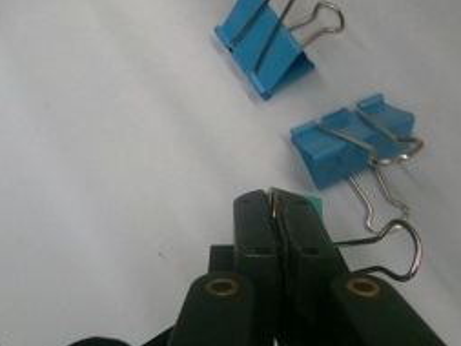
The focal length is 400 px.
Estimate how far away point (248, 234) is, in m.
0.094
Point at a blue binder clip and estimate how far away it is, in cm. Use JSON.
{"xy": [359, 139], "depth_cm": 15.1}
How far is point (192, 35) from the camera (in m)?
0.190
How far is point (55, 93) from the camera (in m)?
0.189
